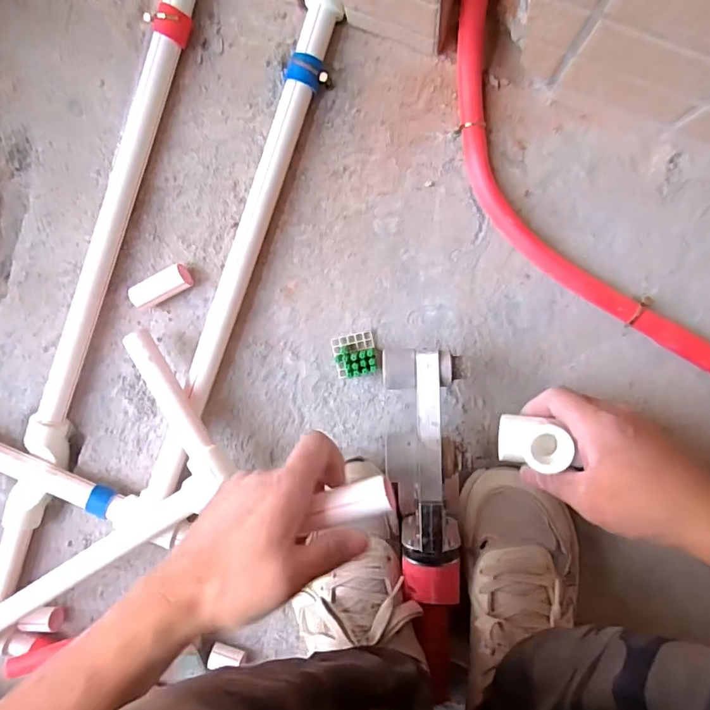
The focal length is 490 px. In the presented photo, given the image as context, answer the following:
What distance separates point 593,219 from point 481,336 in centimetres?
14.5

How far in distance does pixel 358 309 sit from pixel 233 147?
0.20 meters

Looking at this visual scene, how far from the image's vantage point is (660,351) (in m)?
0.45

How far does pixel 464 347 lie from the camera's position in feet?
1.57

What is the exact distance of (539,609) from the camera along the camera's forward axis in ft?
1.35

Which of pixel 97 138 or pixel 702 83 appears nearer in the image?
pixel 702 83

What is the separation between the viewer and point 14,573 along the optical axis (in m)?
0.54

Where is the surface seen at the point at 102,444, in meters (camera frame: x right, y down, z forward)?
(-0.271, 0.096, 0.529)

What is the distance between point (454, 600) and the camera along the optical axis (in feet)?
1.41

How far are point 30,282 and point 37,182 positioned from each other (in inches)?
4.05

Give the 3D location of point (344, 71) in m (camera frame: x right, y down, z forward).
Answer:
(-0.010, -0.262, 0.455)

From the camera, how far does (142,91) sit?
1.488 ft

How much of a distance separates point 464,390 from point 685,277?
220 mm

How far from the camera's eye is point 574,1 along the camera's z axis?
0.30 m

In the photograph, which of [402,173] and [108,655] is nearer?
[108,655]

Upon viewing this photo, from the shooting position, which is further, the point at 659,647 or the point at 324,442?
the point at 324,442

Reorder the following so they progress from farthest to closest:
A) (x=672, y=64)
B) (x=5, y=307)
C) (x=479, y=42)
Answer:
1. (x=5, y=307)
2. (x=479, y=42)
3. (x=672, y=64)

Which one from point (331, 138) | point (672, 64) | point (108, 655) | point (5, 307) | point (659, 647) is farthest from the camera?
point (5, 307)

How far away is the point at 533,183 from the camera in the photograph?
452mm

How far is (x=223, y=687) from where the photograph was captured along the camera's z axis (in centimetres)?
18.1

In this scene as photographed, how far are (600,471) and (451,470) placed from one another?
11.5 cm

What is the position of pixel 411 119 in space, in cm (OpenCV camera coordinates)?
(5.2, -21.7, 45.6)

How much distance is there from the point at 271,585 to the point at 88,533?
36.4 centimetres
